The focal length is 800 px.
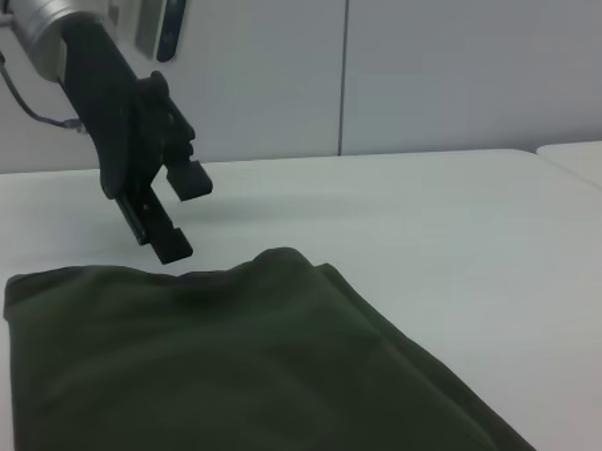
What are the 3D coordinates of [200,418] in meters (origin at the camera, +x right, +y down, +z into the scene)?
(-0.050, 0.096, 0.404)

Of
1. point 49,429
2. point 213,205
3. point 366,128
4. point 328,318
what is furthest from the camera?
point 366,128

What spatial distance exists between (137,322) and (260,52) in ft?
1.301

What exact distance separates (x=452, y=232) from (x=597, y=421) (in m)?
0.260

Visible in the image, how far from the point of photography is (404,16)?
2.703 ft

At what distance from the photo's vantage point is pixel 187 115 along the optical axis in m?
0.807

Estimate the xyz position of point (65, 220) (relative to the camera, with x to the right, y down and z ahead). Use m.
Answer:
(-0.197, -0.004, 0.669)

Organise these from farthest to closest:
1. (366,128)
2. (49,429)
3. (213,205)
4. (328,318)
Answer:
(366,128), (213,205), (328,318), (49,429)

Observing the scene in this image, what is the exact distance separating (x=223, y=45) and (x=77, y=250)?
0.281 meters

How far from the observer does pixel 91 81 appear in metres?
0.501

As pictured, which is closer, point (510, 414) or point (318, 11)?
point (510, 414)

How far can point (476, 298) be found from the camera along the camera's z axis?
0.556 m

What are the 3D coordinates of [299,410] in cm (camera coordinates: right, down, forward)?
(-0.1, 9.4, 41.4)

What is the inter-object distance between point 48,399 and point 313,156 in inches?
19.60

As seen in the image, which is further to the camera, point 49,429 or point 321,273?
point 321,273

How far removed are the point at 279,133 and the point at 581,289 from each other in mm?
371

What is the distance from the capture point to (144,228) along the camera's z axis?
0.526m

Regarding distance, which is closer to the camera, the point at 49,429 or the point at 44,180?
the point at 49,429

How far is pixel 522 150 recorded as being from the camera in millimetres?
924

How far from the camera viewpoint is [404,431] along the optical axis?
1.315 ft

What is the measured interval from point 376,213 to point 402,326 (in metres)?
0.202

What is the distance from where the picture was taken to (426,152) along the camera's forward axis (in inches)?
34.99

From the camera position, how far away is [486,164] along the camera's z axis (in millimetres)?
847
